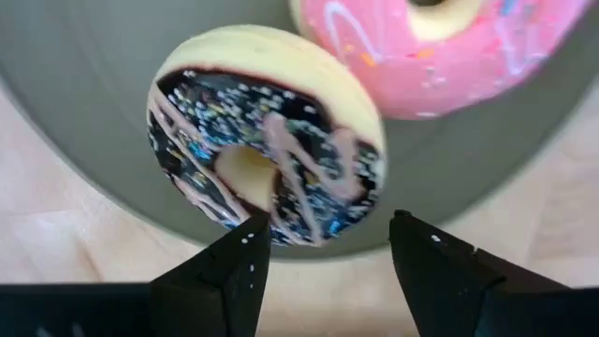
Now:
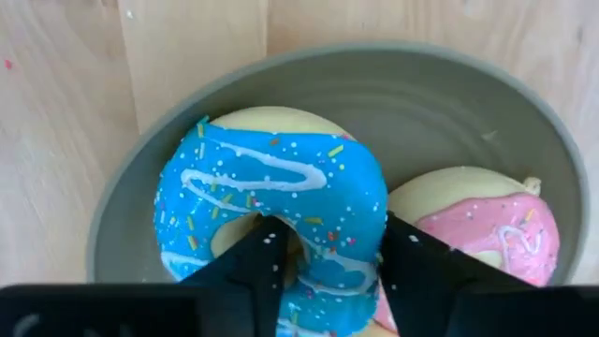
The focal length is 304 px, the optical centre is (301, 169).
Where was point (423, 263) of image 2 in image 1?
on the gripper
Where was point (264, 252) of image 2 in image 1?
on the gripper
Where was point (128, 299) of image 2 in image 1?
on the gripper
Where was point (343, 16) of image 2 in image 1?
out of view
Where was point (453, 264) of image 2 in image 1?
on the gripper
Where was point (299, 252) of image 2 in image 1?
moved
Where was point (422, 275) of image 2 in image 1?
on the gripper
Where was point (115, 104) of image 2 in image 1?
out of view
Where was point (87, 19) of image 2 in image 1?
out of view
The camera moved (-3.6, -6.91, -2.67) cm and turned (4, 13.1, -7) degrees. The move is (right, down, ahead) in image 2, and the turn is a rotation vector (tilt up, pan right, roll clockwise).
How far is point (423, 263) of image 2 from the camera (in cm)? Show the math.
Same point in image 1: it moves with the camera, so can't triangulate
Depth ≈ 7.0 cm
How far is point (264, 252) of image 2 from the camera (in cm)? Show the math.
Same point in image 1: it moves with the camera, so can't triangulate
Depth ≈ 7.3 cm
